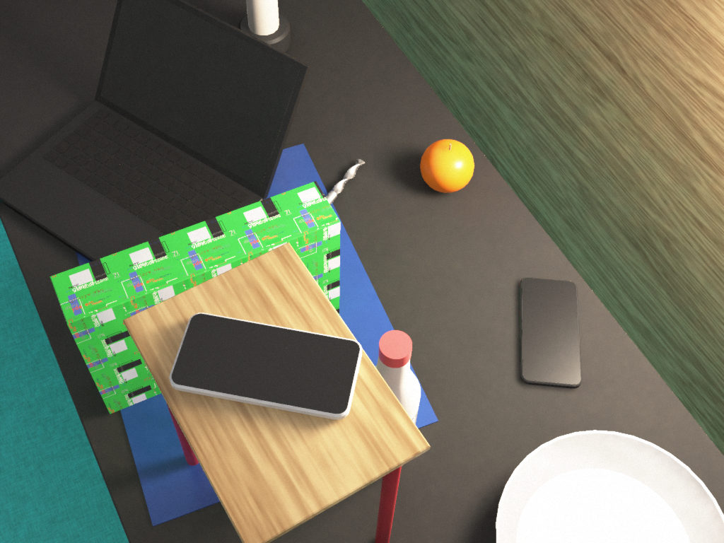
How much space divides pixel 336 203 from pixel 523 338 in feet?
1.005

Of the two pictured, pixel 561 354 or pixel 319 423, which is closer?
pixel 319 423

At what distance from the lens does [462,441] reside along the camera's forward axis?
3.350ft

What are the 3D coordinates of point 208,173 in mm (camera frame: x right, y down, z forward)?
(-204, -130, 1209)

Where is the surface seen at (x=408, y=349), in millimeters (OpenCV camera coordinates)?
(42, 70, 819)

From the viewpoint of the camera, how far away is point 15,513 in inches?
68.86

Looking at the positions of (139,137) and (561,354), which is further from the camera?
(139,137)

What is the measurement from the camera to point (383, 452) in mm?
713

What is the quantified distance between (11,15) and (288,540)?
3.031 ft

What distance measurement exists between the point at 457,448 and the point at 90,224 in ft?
1.767

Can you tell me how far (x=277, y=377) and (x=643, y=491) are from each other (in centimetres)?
47.7

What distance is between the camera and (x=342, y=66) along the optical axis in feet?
4.427

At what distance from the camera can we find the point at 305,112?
1.295 meters

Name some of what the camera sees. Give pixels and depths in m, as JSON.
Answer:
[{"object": "phone", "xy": [549, 333], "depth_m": 1.093}]

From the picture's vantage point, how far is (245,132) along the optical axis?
1176 mm

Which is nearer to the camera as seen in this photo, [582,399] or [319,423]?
[319,423]

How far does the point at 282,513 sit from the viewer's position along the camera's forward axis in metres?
0.684

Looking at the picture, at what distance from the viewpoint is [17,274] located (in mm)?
2054
